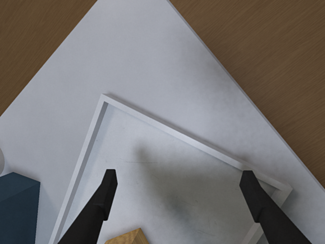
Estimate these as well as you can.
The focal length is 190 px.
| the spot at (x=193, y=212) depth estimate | 186 mm. |
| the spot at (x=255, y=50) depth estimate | 793 mm. |
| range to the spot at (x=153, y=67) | 181 mm. |
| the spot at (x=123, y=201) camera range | 204 mm. |
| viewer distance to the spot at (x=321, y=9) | 721 mm. |
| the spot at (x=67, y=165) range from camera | 221 mm. |
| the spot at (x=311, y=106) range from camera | 768 mm. |
